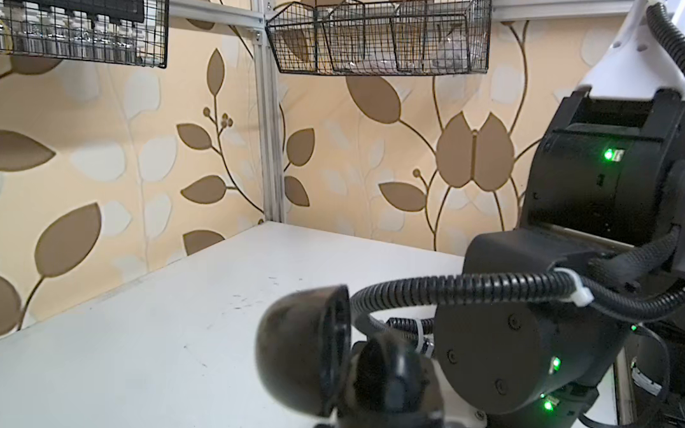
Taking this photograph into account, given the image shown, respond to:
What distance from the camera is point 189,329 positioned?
0.591 m

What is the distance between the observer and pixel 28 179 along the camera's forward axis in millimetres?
628

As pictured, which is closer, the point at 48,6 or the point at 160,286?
the point at 48,6

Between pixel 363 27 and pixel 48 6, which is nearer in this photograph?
pixel 48 6

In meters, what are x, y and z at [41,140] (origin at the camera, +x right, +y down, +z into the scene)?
(-0.407, -0.095, 0.634)

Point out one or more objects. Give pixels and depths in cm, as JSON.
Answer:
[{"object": "open black charging case", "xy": [308, 346], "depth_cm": 8.9}]

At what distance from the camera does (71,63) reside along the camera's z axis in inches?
25.70

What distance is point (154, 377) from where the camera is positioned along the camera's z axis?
0.502 m

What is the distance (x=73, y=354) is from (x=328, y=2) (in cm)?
69.7

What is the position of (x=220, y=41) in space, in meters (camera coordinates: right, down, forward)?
(-0.234, -0.320, 0.870)

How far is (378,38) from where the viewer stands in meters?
0.770

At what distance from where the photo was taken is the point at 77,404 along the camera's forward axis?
47.0 centimetres

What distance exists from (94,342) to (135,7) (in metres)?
0.389

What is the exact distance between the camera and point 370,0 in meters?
0.811

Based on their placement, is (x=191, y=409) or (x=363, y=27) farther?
(x=363, y=27)

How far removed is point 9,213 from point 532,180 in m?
0.661

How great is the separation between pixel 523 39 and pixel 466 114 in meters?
0.153

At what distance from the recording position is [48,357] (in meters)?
0.551
